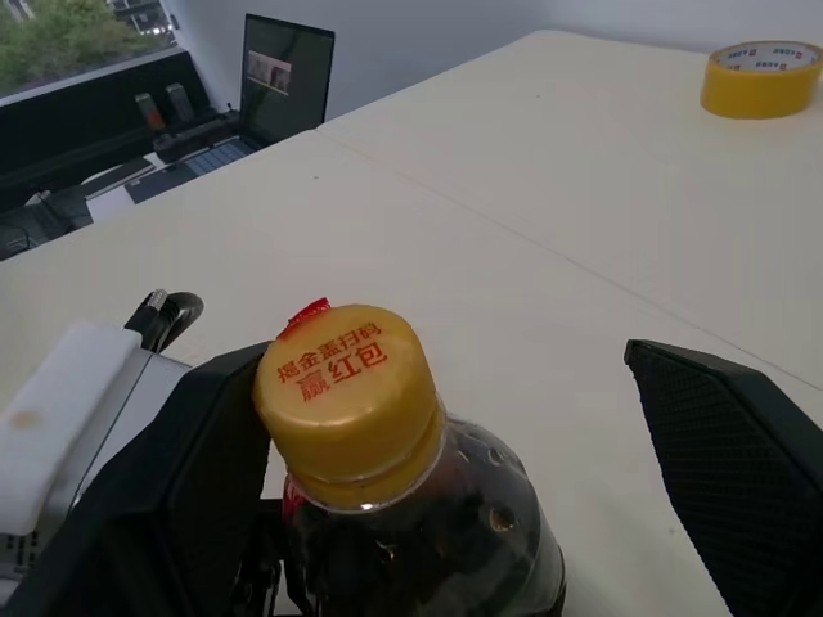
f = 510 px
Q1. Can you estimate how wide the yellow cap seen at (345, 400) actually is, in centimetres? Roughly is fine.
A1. around 3 centimetres

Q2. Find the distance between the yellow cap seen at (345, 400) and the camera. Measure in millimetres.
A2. around 75 millimetres

